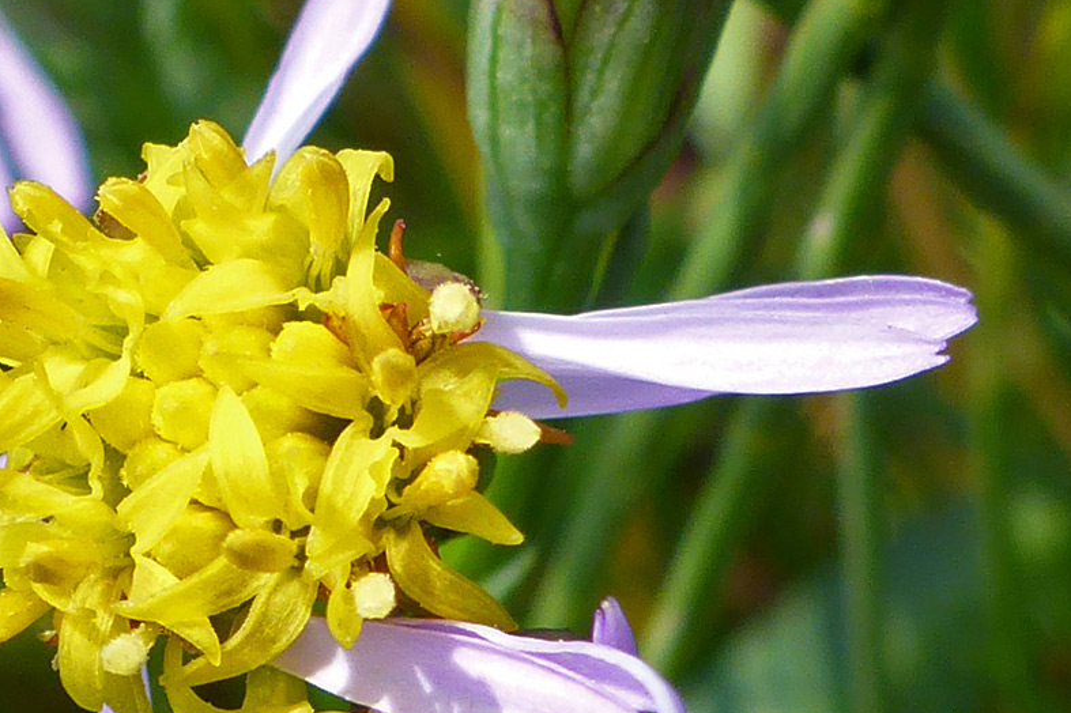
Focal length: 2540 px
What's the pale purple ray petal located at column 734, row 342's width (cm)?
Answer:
0.2 cm
